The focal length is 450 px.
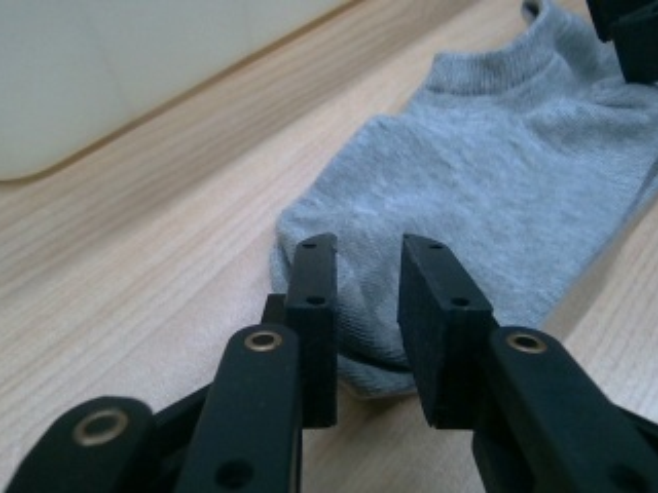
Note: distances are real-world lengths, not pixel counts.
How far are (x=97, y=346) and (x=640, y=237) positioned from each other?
0.16 m

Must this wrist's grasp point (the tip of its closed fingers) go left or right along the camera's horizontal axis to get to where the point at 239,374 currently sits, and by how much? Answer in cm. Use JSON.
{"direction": "left", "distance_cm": 2.1}

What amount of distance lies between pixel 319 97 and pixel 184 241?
8.1 centimetres

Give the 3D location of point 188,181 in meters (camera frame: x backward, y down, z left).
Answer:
(-0.152, -0.022, 0.048)

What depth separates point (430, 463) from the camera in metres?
0.10

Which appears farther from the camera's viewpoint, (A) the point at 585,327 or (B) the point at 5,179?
(B) the point at 5,179

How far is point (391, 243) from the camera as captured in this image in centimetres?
11.2

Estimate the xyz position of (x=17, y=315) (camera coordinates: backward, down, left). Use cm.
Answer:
(-12.3, 1.9, 8.7)

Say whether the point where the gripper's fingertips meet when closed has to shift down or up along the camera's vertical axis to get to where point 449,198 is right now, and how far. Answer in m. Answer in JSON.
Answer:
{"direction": "up", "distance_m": 0.021}

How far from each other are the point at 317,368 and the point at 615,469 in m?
0.04

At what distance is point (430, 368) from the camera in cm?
7.7

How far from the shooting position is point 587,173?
13.4cm

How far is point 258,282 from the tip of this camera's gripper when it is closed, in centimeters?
3.3

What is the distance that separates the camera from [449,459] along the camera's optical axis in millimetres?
103

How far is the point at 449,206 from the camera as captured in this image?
0.400ft

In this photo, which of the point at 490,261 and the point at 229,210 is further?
the point at 229,210

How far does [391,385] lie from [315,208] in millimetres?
55

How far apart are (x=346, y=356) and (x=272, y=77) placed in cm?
13.2

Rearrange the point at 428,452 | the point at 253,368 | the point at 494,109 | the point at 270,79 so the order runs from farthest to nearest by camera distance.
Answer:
1. the point at 270,79
2. the point at 494,109
3. the point at 428,452
4. the point at 253,368

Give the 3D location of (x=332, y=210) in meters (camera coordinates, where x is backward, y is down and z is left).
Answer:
(-0.125, -0.010, -0.001)

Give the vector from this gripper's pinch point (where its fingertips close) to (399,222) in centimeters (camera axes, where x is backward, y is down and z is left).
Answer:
(-0.3, -1.4, -1.0)

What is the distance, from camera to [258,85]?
182 mm

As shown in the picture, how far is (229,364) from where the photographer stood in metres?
0.06

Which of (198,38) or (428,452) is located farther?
(198,38)

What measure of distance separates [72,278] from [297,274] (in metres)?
0.08

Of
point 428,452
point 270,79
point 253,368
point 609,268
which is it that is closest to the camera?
point 253,368

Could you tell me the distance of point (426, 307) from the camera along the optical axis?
7.8 cm
